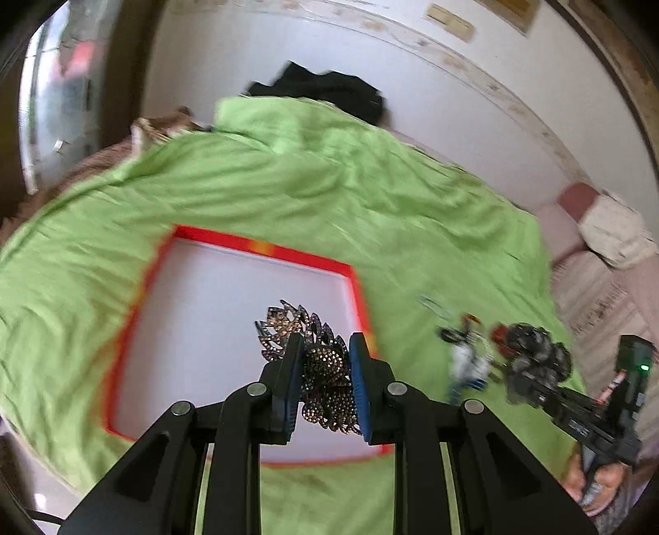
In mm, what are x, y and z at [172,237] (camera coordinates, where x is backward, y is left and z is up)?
(-293, 209, 51)

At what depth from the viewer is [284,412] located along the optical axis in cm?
6.9

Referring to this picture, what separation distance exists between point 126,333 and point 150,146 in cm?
48.0

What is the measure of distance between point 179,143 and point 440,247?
658 millimetres

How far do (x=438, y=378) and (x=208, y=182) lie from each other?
0.520m

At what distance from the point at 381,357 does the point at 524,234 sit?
25.99 inches

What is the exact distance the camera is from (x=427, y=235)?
58.4cm

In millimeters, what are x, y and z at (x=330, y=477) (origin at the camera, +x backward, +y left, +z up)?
(-186, -2, -194)

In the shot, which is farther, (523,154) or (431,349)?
(523,154)

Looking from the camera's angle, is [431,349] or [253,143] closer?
[431,349]

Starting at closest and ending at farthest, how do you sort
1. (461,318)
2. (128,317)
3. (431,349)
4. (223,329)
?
(128,317) < (223,329) < (431,349) < (461,318)

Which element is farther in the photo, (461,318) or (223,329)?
(461,318)

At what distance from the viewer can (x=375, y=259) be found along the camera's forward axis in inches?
18.26

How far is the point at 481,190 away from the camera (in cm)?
61.8

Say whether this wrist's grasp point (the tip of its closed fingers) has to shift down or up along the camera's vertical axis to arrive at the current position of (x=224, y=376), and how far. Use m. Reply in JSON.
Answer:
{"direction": "down", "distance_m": 0.064}

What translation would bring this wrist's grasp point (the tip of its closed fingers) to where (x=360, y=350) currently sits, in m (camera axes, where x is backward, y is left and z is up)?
(0.029, -0.014, 0.004)

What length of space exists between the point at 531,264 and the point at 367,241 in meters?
0.541

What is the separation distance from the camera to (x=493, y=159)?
75.5cm

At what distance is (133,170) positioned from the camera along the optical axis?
33.7 cm

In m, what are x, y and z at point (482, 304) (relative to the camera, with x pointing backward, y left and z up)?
(-0.509, -0.361, -0.068)

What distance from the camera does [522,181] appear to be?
2.543ft

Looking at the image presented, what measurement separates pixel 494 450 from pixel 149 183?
52.4 centimetres

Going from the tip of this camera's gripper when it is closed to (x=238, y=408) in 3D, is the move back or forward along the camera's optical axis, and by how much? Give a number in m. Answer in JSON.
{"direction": "back", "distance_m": 0.065}

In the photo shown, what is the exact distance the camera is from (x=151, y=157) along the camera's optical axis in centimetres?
37.1

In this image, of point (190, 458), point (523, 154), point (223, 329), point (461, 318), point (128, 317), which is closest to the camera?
point (190, 458)

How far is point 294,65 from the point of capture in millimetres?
562

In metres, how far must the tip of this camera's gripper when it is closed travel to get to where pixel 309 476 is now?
0.162
